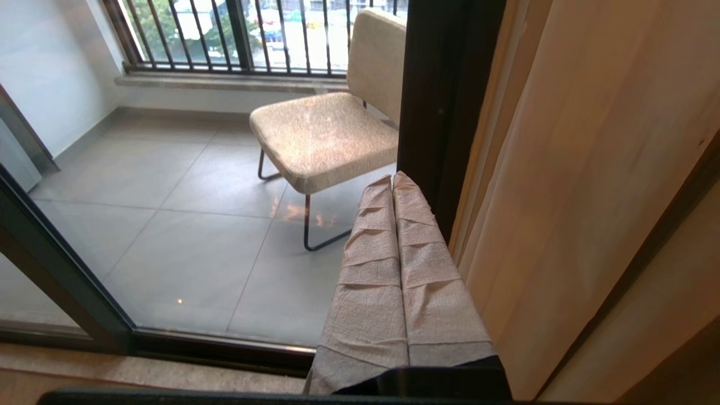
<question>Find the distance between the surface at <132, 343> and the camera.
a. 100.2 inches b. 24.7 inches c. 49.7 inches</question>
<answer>c. 49.7 inches</answer>
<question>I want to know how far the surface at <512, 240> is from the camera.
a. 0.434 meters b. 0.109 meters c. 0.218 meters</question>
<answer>a. 0.434 meters</answer>
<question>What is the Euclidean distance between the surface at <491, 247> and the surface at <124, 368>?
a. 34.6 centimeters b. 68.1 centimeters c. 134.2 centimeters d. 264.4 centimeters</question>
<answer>c. 134.2 centimeters</answer>
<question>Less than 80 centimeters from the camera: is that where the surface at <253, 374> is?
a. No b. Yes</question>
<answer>a. No</answer>
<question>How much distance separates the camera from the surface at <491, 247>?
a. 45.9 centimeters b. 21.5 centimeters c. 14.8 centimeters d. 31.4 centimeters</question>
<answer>a. 45.9 centimeters</answer>
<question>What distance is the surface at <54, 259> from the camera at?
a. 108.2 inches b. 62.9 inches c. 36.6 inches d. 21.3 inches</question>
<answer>c. 36.6 inches</answer>
